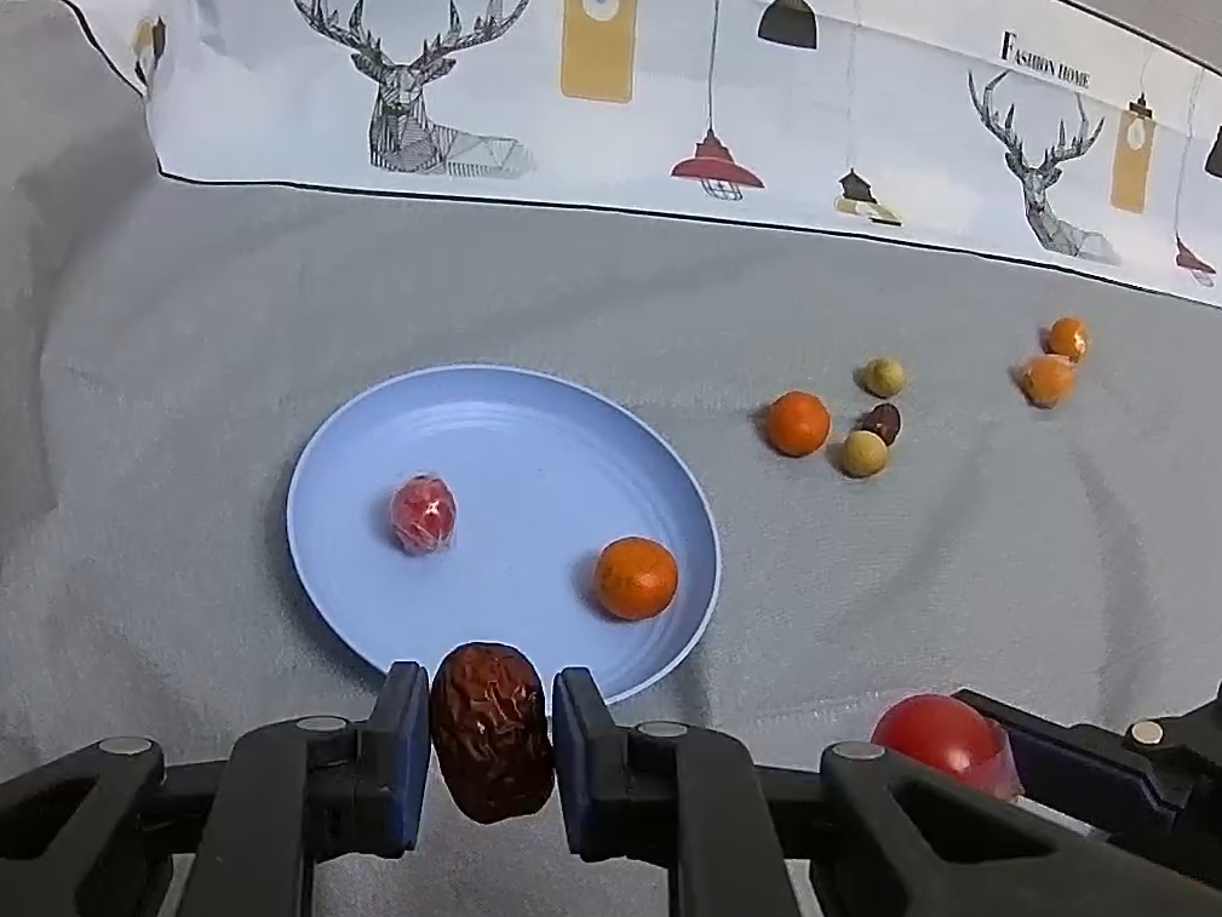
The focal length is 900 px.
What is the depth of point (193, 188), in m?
0.549
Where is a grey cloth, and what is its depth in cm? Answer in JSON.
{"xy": [7, 540], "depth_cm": 34.9}
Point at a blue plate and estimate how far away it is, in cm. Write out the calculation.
Position in the image: (552, 475)
Edges: (287, 498), (719, 556)
Apparent size = √((719 - 287)² + (556 - 498)²) = 436 px
Real size ≈ 19.8 cm
Distance = focal length × real size / apparent size = 900 × 19.8 / 436 = 40.9 cm
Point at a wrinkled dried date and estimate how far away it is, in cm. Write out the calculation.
Position in the image: (485, 705)
Edges: (477, 643), (502, 819)
Apparent size = √((502 - 477)² + (819 - 643)²) = 178 px
Real size ≈ 2.8 cm
Distance = focal length × real size / apparent size = 900 × 2.8 / 178 = 14.2 cm
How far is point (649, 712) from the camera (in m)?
0.366
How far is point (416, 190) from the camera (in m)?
0.604
